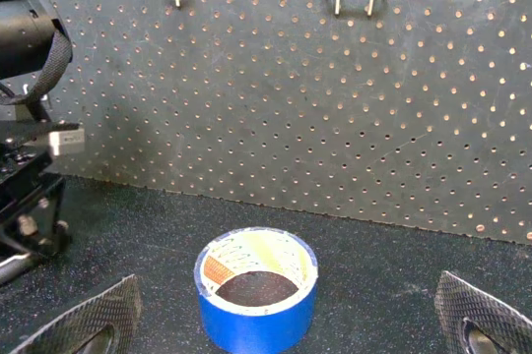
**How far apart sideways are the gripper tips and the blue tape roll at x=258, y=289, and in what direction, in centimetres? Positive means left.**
+3.0

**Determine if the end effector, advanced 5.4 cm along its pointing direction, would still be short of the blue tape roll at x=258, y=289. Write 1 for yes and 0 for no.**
1

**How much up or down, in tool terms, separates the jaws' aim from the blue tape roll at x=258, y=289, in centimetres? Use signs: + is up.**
-14.6

